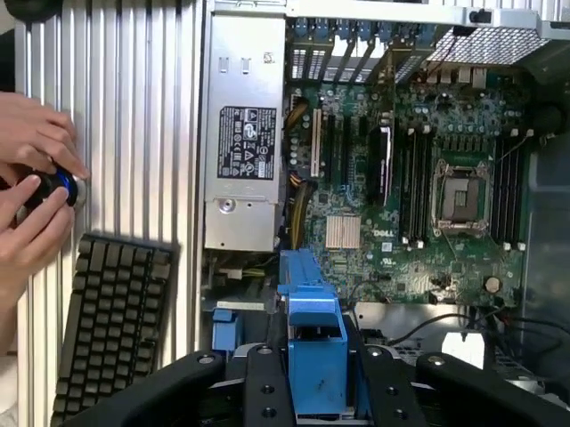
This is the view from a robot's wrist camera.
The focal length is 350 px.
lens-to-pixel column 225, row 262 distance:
39.3 centimeters
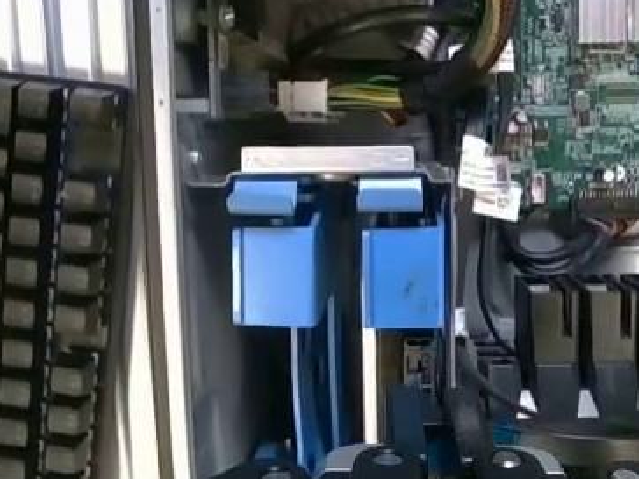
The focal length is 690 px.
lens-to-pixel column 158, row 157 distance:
16.9 centimeters
